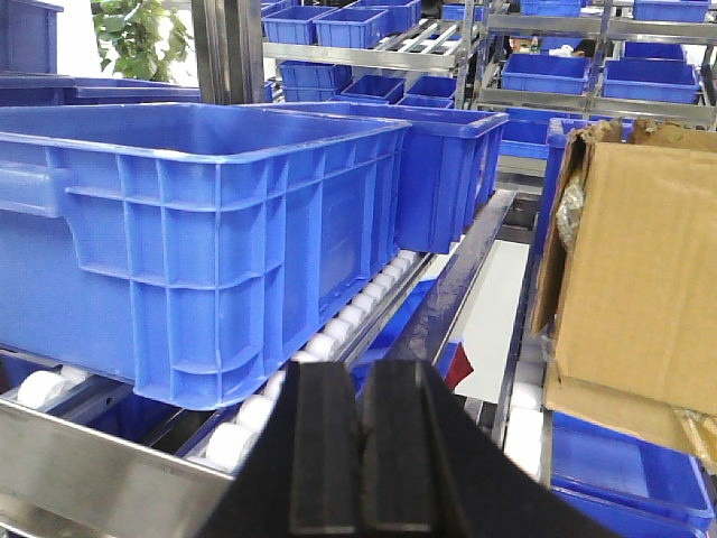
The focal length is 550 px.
Does the gap between the lens and the spot at pixel (347, 392) exceed 25 cm?
no

Which is nearest the camera out of the spot at pixel (639, 389) and the spot at pixel (294, 509)? Reply in plain English.
Closer: the spot at pixel (294, 509)

Could you work out the distance between the spot at pixel (370, 111) and the spot at pixel (294, 509) (cm)? Reply in plain English.
Close to 103.8 cm.

